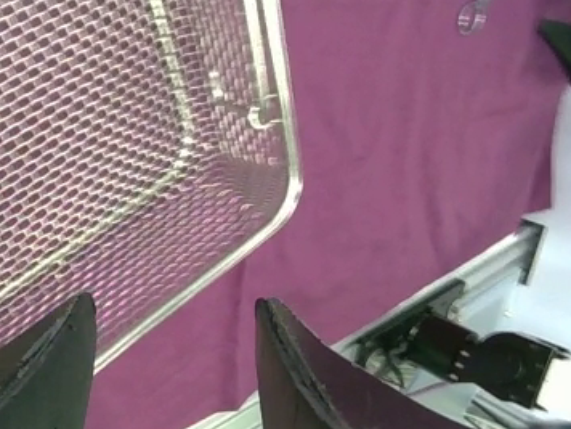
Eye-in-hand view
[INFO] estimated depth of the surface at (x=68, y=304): 13.2 centimetres
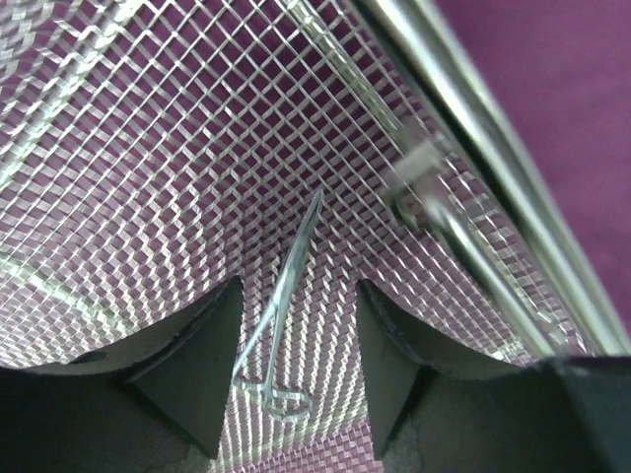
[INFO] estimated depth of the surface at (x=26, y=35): 9.9 centimetres
